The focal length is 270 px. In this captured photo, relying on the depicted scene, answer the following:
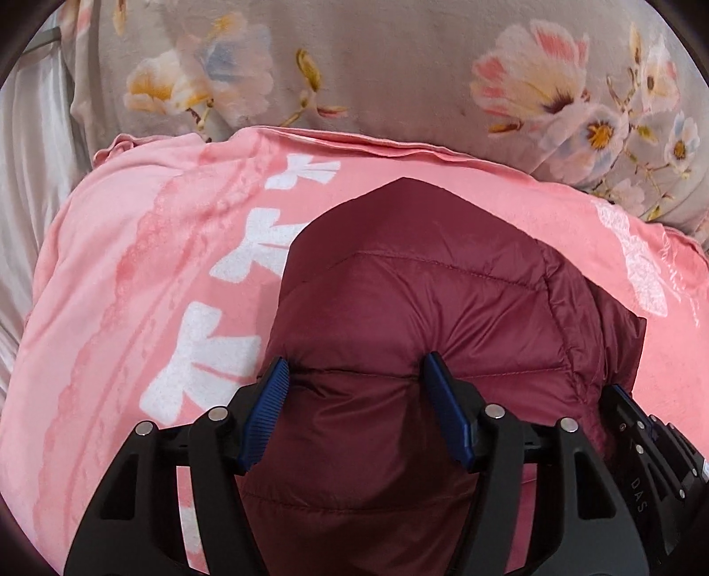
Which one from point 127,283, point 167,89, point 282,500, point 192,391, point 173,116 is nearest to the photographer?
point 282,500

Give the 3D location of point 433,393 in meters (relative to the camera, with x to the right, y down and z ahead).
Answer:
(0.032, 0.043, 0.100)

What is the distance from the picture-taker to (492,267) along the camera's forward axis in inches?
5.25

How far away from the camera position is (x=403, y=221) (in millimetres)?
142

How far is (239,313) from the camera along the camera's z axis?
22.9 cm

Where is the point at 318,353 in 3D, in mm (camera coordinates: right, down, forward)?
(-15, 29, 115)

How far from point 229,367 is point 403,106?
0.38 metres

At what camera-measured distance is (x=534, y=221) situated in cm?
29.6

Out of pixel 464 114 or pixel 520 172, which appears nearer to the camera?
pixel 464 114

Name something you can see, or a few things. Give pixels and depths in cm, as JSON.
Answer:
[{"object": "maroon quilted jacket", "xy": [421, 301], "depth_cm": 12.0}, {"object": "pink blanket", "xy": [133, 288], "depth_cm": 23.7}, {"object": "grey floral cover", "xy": [399, 67], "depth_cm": 26.2}]

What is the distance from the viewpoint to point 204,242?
28.2 cm

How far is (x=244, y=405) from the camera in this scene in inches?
3.09

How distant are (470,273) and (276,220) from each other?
0.24 meters

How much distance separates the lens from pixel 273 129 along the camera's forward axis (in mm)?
375

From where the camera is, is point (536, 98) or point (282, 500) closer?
point (282, 500)

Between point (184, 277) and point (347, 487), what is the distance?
0.26 m

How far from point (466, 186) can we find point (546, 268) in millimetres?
243

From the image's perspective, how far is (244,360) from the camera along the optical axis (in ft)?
0.66
